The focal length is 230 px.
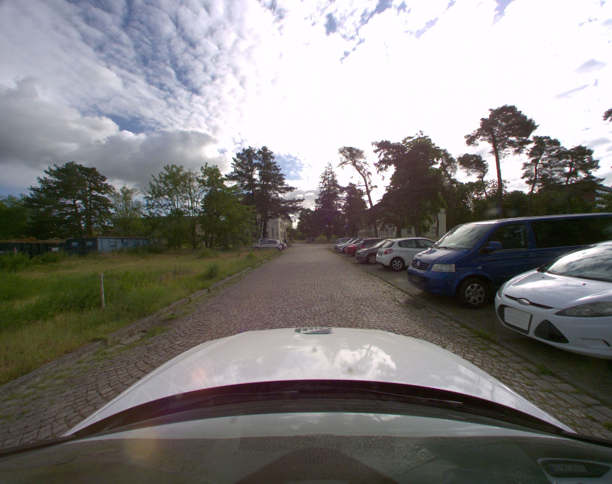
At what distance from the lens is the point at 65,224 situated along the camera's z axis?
4383 centimetres

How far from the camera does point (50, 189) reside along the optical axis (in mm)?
44583

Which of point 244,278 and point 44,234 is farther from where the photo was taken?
point 44,234

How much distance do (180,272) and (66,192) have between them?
5865 cm

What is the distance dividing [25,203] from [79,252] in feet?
176

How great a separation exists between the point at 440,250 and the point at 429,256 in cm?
32

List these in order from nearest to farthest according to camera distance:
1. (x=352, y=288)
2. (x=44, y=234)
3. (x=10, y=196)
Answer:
(x=352, y=288)
(x=44, y=234)
(x=10, y=196)

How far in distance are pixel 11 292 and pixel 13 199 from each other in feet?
244

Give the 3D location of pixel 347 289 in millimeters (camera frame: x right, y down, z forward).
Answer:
(1077, 1408, 6652)

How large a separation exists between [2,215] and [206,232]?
62.1 metres

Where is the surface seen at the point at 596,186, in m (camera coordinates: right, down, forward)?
(48.85, -9.20, 39.11)

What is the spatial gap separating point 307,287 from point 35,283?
7.96 meters

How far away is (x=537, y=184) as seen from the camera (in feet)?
171

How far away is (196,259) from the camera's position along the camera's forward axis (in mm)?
18088

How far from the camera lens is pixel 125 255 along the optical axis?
19.3m

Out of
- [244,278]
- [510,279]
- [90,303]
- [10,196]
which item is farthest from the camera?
[10,196]

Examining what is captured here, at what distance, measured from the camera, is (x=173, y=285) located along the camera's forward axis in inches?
268

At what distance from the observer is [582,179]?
3988cm

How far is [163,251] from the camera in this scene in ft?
78.5

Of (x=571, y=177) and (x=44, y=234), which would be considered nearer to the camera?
(x=571, y=177)

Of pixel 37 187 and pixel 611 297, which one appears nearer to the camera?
pixel 611 297

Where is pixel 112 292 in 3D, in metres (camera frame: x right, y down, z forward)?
(-4.55, 1.17, 5.29)

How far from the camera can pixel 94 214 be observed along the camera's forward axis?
1950 inches
